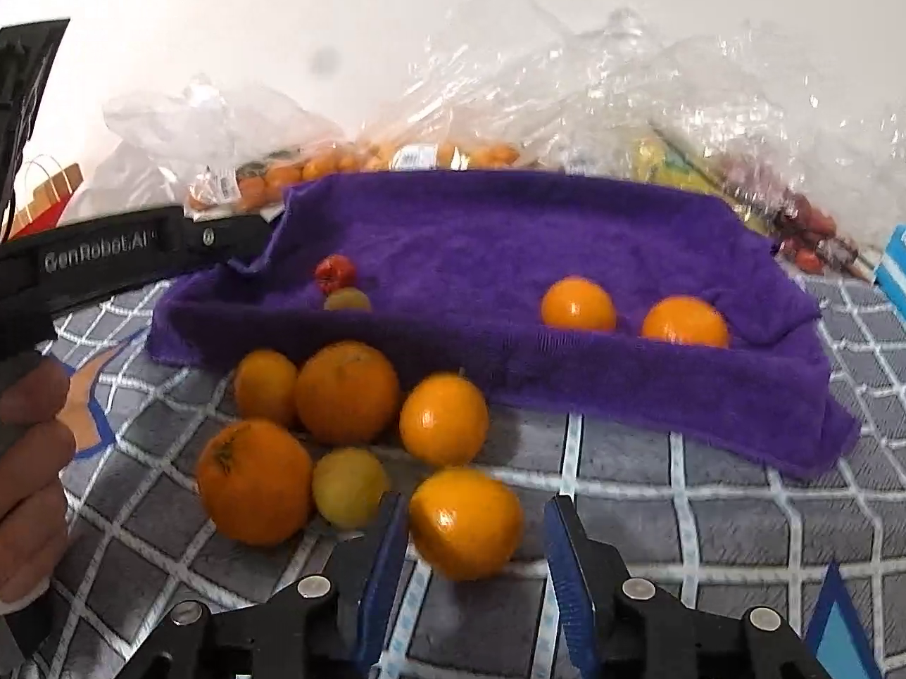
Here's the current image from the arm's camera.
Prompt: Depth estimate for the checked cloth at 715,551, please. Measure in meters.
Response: 0.121 meters

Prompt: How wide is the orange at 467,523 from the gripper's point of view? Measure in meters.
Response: 0.034 meters

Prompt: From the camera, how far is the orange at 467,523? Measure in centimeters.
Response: 11.2 centimeters

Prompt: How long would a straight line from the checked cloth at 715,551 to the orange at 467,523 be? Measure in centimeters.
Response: 8.4 centimeters

